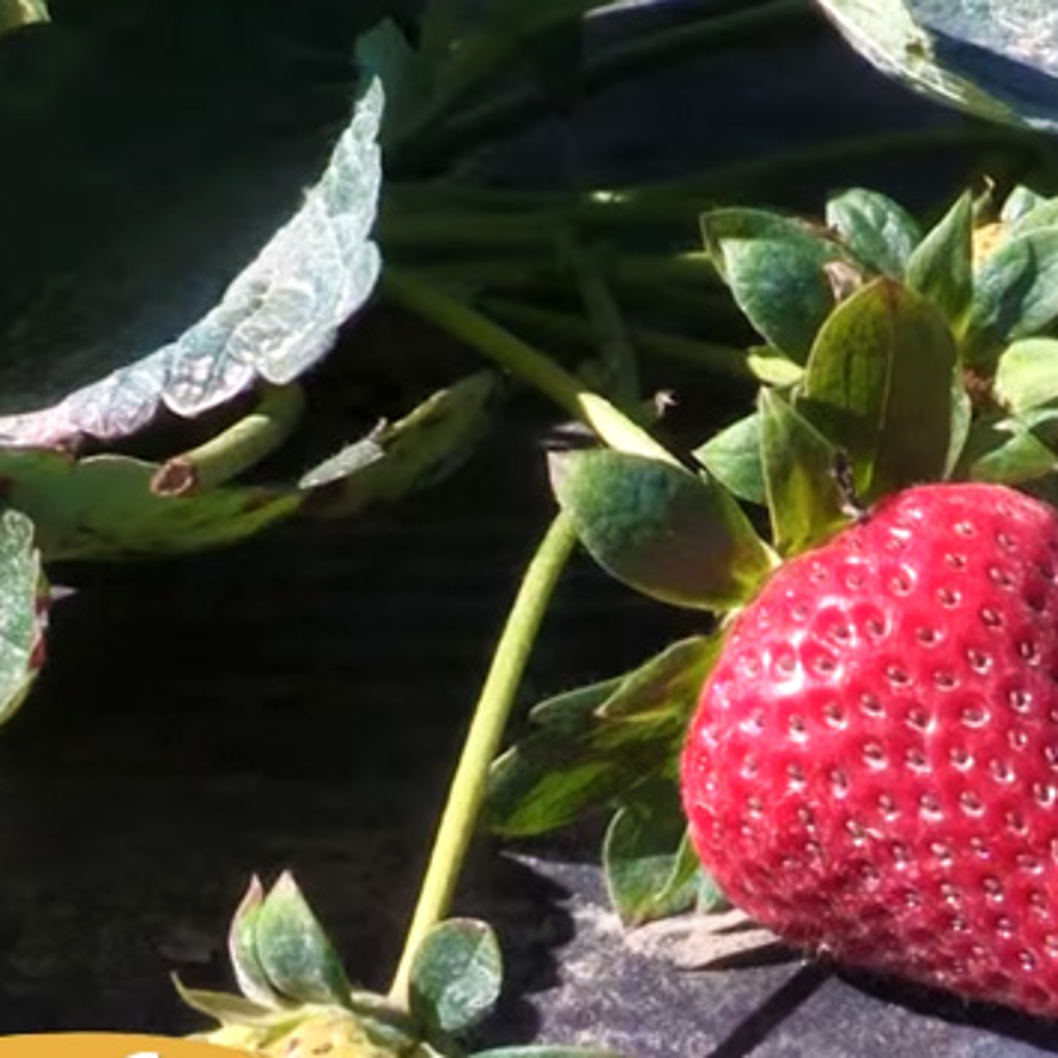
Q1. What's the camera's distance to the strawberry at column 958, row 761 (cm)? A rough figure will do.
A1. 41 cm from the camera.

Q2. What is the distance between the strawberry at column 958, row 761 and the strawberry stem at column 484, row 743, measured point to point (cm)? A rough figure will do.
A2. That's roughly 4 cm.

